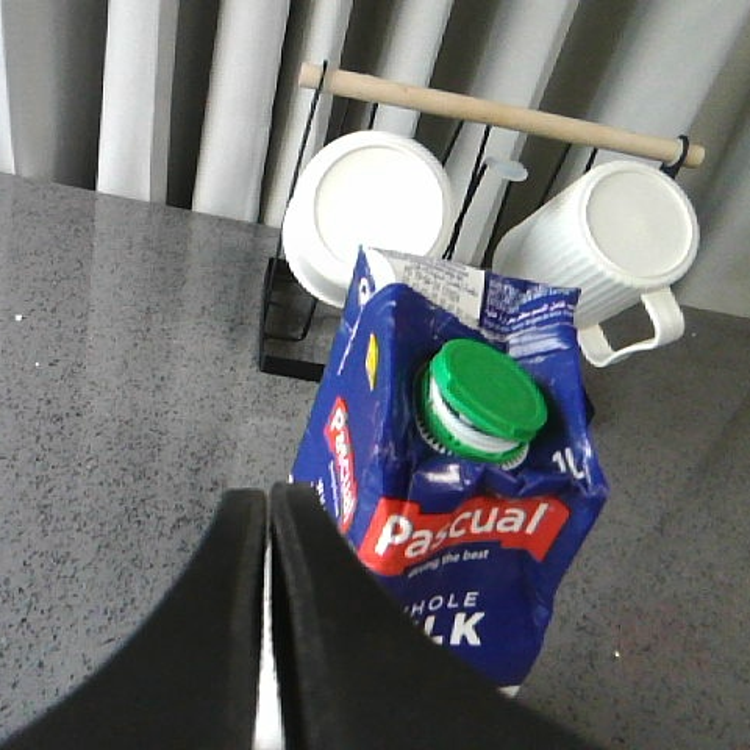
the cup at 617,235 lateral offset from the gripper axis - right 181 mm
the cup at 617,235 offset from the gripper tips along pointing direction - 308 mm
